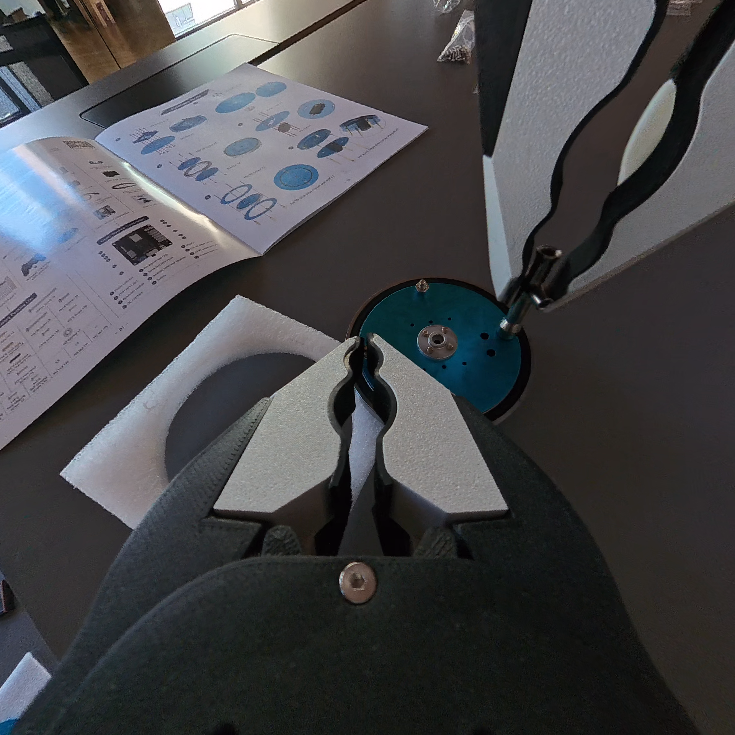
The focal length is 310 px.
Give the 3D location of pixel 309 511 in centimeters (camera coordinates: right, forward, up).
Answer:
(-1.3, 6.8, -3.2)

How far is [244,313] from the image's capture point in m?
0.174

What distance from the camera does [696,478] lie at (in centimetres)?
14.2

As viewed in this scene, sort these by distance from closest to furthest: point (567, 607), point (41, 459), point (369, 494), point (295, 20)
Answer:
1. point (567, 607)
2. point (369, 494)
3. point (41, 459)
4. point (295, 20)

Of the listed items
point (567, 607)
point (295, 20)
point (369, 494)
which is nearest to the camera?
point (567, 607)

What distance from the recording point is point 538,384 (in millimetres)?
169

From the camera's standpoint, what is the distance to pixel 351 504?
0.145 meters

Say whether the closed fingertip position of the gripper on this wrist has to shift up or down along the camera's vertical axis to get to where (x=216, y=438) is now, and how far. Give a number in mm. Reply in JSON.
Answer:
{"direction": "down", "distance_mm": 53}

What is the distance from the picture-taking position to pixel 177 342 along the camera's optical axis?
0.200 m

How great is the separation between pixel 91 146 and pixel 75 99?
0.537 feet

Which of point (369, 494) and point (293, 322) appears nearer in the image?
point (369, 494)

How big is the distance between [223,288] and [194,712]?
221mm

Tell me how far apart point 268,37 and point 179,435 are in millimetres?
568

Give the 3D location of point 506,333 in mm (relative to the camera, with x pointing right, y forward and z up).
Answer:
(67, 149, 17)

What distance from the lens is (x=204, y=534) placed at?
61mm

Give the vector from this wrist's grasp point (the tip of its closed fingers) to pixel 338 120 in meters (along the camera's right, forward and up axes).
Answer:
(-0.029, 0.163, 0.239)

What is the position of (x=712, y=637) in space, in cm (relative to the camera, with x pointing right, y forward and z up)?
(13.1, 11.7, -10.2)

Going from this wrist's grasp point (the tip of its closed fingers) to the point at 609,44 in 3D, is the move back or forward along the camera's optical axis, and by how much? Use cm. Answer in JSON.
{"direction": "back", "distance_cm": 8.4}

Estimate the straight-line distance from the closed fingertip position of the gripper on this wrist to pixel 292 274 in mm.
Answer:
102

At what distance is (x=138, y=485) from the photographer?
0.133 metres

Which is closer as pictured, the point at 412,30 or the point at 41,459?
the point at 41,459

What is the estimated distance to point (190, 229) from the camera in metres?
0.238

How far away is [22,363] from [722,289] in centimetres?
43.8

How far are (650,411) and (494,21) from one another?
0.581ft

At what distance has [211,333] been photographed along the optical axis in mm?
169

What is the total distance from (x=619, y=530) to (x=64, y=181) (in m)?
0.456
